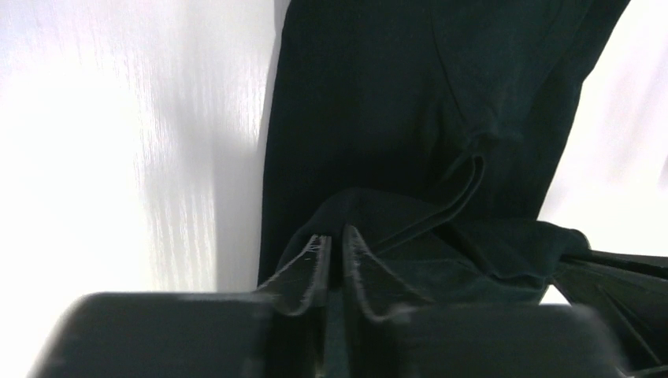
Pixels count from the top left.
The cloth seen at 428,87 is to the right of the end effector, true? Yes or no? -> Yes.
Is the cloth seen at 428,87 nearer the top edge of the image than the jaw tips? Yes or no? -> Yes.
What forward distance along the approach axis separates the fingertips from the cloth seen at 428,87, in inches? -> 3.4 in.
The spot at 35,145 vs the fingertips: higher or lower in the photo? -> Higher.
